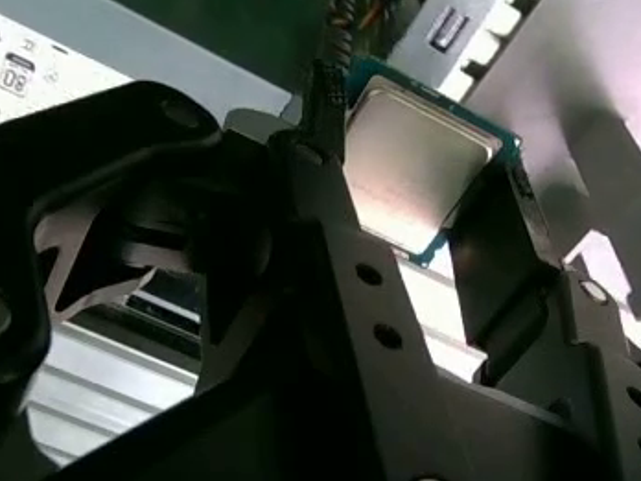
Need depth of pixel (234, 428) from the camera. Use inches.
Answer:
2.9
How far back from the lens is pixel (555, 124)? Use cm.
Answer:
36.9
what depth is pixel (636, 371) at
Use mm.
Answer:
101
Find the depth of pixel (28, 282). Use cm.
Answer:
7.5
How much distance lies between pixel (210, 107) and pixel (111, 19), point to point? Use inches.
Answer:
1.4
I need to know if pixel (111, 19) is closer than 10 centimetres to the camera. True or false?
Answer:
false
